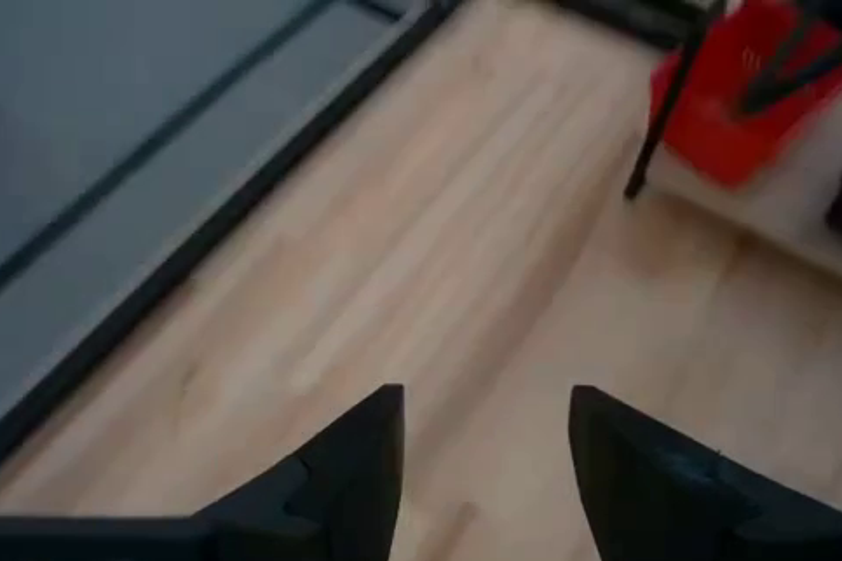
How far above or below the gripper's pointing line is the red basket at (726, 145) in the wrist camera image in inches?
1.3 inches up

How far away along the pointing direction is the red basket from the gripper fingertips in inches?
14.4 inches

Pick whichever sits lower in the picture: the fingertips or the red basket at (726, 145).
the fingertips

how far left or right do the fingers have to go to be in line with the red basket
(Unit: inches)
8.3 inches to the right

